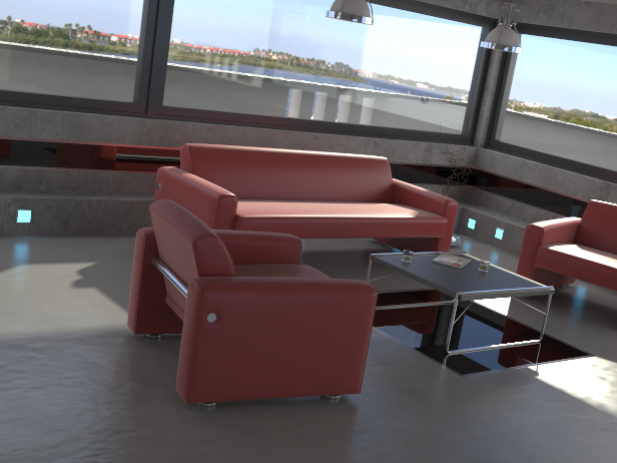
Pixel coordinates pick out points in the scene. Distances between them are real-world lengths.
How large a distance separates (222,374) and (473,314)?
3.05 metres

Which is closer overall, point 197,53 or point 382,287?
point 382,287

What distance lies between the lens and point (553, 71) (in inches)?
389

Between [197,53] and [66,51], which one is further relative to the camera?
[197,53]

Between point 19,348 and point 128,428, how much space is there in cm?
110

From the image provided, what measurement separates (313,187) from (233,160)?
849mm

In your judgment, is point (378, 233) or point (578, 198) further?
point (578, 198)

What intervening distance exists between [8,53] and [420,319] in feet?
12.8

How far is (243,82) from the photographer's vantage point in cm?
865

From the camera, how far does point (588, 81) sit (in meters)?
9.49

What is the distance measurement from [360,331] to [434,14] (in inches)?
229

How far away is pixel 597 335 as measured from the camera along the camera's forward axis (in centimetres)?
696

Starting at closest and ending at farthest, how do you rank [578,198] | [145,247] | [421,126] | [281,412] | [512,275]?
1. [281,412]
2. [145,247]
3. [512,275]
4. [578,198]
5. [421,126]

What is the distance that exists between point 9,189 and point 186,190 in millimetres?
1517

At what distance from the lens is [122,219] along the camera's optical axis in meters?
7.78

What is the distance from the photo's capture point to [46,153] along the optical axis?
7575 millimetres

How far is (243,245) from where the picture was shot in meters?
5.50

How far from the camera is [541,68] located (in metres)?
10.0

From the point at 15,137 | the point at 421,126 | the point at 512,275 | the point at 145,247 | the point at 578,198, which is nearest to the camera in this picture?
the point at 145,247

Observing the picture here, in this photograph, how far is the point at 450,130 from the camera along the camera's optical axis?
10.4m

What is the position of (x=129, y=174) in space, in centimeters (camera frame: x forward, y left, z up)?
(806, 159, 50)

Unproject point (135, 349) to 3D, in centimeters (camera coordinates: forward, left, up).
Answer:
(523, 100, -69)

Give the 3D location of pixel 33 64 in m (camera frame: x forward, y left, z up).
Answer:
(7.48, 2.24, 1.36)
